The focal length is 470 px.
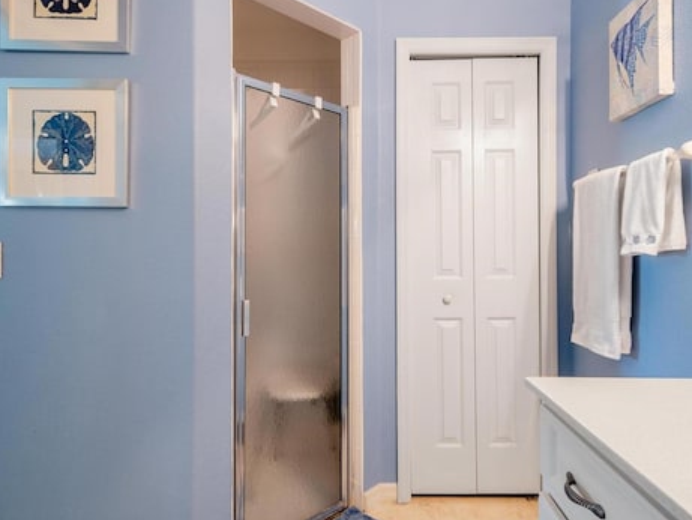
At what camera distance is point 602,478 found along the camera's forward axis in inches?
28.6

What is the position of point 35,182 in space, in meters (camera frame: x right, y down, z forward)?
(-0.97, -0.25, 1.54)

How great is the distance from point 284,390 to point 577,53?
6.33 ft

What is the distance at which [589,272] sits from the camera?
1652 mm

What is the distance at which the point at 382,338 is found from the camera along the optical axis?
2220 millimetres

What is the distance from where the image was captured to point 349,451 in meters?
2.16

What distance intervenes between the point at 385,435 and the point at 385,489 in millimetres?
239

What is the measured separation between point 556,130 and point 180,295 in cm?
175

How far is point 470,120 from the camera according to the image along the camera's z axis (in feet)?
7.10

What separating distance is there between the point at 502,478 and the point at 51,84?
7.77 feet

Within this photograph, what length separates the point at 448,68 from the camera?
7.13ft

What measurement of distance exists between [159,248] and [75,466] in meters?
0.73

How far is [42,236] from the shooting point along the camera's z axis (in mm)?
1559

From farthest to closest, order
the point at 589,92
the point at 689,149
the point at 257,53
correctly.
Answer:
1. the point at 257,53
2. the point at 589,92
3. the point at 689,149

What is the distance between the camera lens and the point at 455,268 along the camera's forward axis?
2194 millimetres

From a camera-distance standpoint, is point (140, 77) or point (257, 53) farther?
point (257, 53)

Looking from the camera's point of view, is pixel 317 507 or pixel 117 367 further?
pixel 317 507

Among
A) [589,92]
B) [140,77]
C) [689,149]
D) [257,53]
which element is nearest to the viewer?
[689,149]

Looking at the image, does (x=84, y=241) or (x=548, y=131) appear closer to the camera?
(x=84, y=241)

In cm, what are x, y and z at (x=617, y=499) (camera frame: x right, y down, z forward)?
(40, 35, 68)

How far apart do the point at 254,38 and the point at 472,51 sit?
1781mm

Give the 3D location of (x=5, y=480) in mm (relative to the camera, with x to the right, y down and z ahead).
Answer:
(-1057, 682, 1571)

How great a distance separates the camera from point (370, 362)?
2.18 metres
